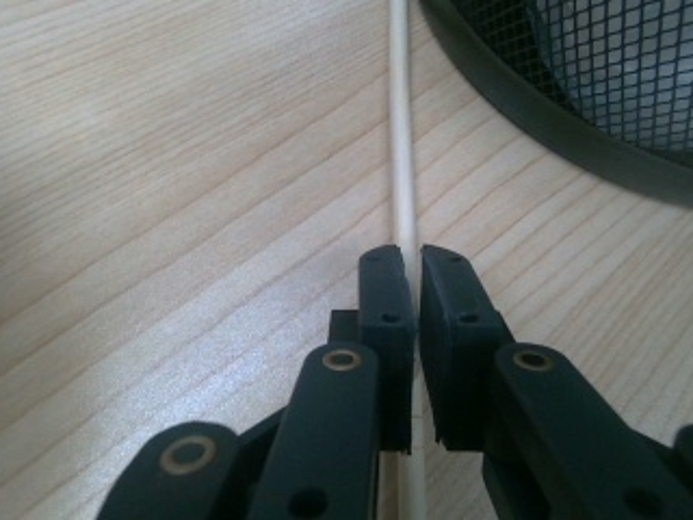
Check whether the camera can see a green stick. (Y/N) N
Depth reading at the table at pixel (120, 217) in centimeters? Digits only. 12.1
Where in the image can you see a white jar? No white jar in this image
